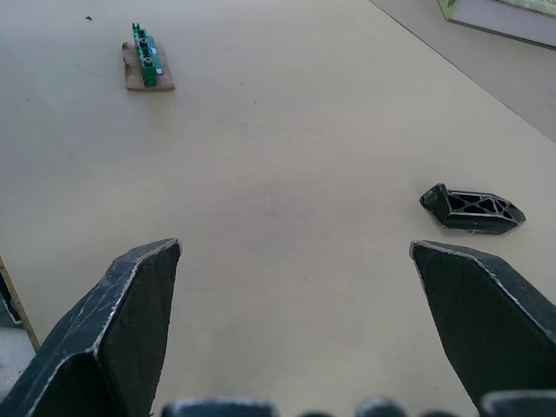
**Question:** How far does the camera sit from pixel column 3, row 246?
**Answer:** Estimated at 15.3 cm.

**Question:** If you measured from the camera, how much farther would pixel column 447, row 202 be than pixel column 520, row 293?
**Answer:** Around 14.8 cm, I think.

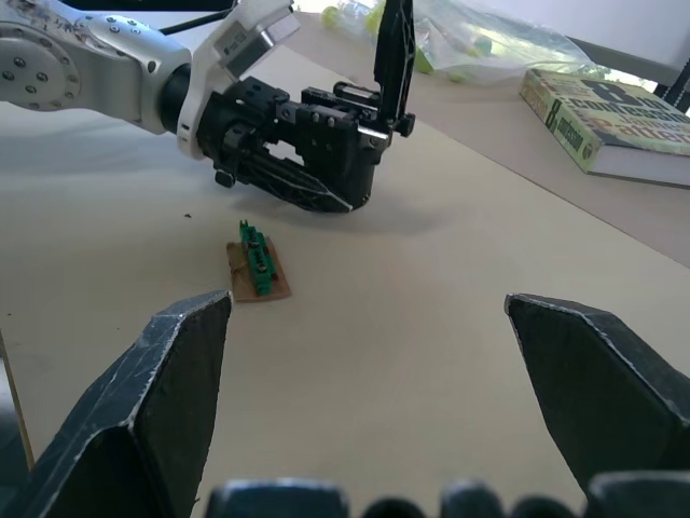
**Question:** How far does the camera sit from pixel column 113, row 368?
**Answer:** Estimated at 6.5 cm.

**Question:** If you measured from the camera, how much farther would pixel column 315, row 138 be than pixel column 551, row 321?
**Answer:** Around 17.6 cm, I think.

